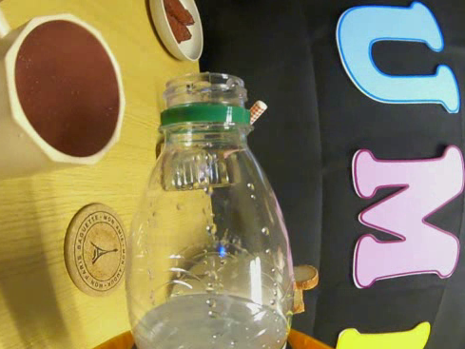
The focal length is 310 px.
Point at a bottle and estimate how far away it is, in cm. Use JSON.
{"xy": [210, 260], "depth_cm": 9.2}
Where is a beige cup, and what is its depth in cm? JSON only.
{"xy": [20, 117], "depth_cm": 8.3}
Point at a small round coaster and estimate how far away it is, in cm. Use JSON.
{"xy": [96, 239], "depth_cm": 26.2}
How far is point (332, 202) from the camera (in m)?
0.641
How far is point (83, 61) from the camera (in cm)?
13.1
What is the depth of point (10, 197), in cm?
18.1
